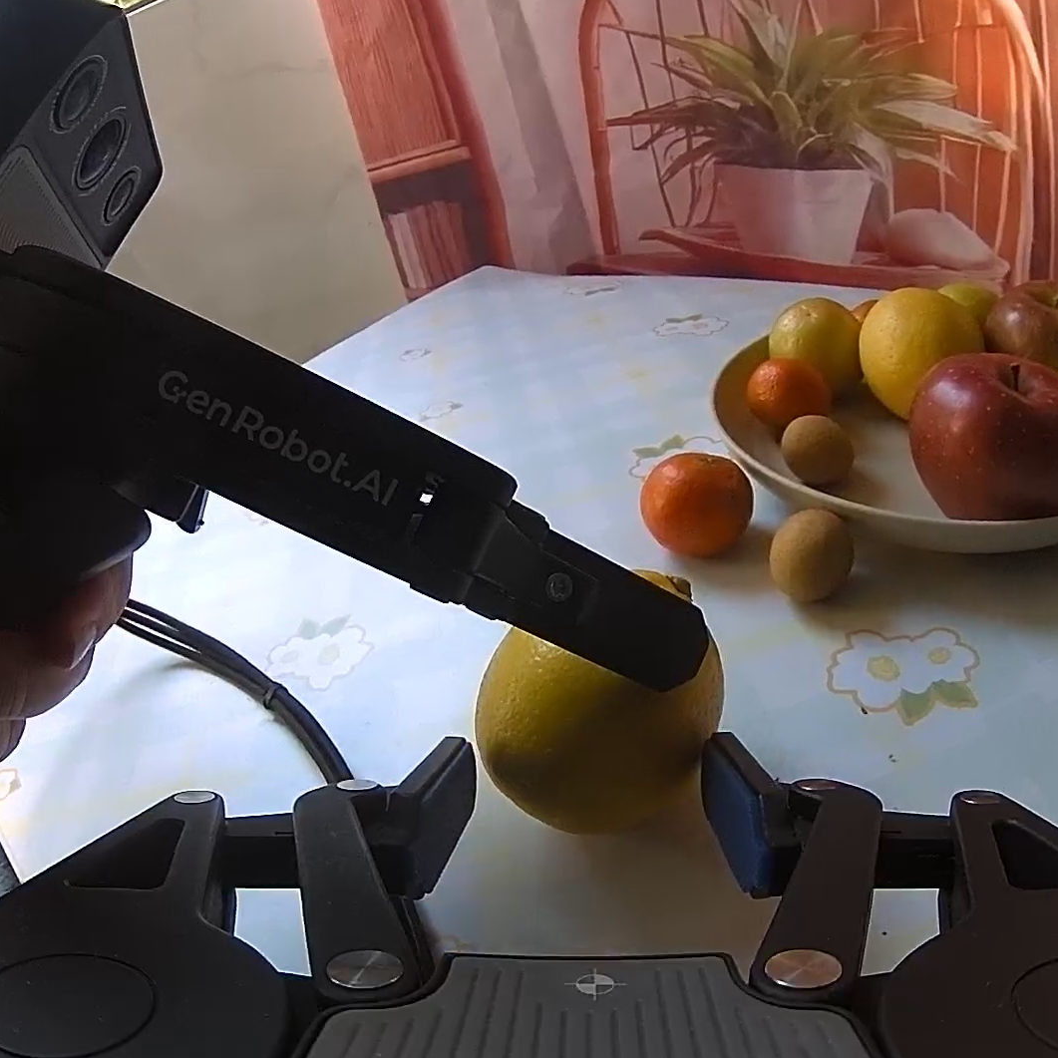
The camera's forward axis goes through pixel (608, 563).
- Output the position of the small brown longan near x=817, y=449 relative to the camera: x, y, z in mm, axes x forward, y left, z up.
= (264, -85, 47)
